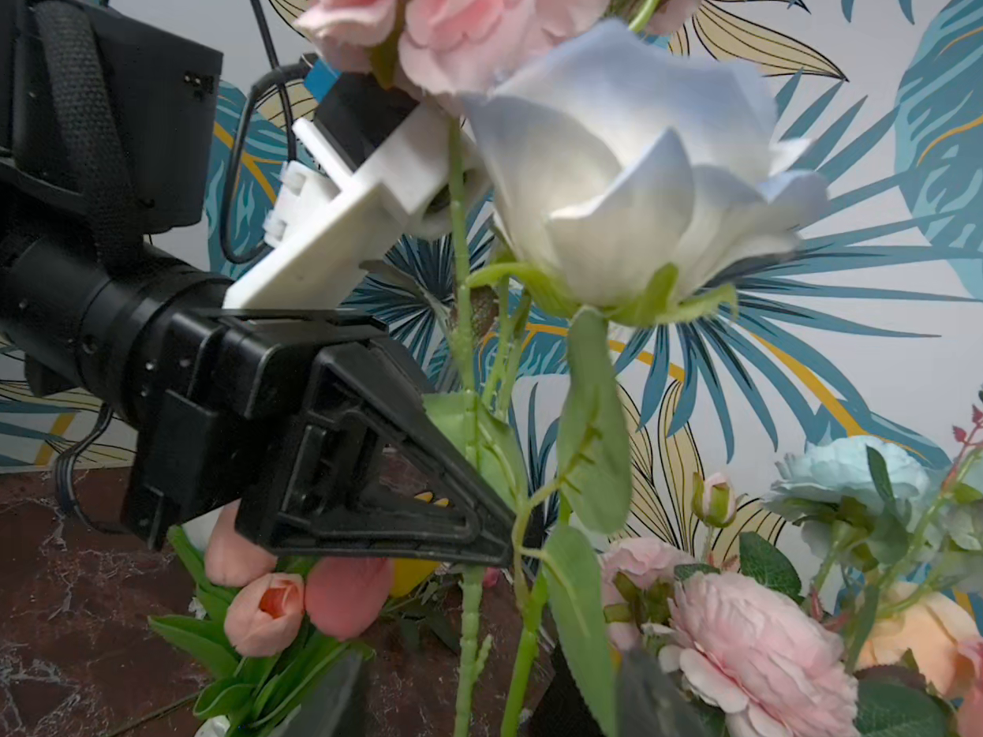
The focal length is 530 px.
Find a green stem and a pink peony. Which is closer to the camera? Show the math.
Green stem: at (473, 570), depth ≈ 17.1 cm
Pink peony: at (757, 659), depth ≈ 19.3 cm
Comparison: 17.1 < 19.3
Closer: green stem
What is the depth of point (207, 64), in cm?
17.9
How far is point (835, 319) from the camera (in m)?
0.605
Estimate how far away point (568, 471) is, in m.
0.134
